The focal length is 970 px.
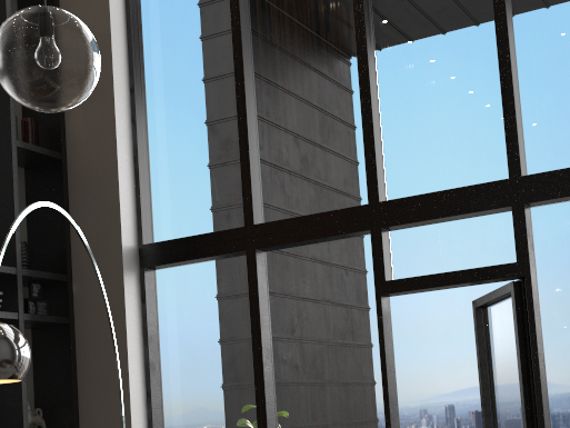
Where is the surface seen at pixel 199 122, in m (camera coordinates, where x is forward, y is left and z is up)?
(6.55, 0.55, 0.58)

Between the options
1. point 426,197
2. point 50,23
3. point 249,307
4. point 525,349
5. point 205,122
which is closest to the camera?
point 50,23

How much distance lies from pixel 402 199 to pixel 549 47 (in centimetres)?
116

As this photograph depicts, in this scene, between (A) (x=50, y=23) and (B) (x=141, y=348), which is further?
(B) (x=141, y=348)

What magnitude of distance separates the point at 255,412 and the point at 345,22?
8.07ft

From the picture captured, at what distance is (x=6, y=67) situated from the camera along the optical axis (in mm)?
2248

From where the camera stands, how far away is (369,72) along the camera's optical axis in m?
5.85

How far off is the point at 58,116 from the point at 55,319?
4.54 feet

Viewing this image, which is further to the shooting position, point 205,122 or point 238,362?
point 205,122

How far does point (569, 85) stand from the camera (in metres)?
5.32

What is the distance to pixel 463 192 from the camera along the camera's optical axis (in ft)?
17.8

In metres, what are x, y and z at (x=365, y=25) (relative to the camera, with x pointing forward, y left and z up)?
(5.90, -0.48, 1.11)

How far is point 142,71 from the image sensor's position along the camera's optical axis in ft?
22.5

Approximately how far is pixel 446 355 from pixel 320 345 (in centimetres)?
1820

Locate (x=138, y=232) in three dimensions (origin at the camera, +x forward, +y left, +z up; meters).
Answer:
(6.53, 0.96, -0.13)

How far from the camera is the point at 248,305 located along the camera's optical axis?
6141 millimetres

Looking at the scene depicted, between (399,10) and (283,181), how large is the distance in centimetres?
124

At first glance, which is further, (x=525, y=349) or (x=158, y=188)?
(x=158, y=188)

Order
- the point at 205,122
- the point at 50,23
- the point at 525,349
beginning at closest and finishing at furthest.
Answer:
the point at 50,23 → the point at 525,349 → the point at 205,122

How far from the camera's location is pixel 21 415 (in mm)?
5937

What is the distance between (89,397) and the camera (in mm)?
6322

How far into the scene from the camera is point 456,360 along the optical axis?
76.5 feet

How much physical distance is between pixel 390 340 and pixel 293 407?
2.51 ft
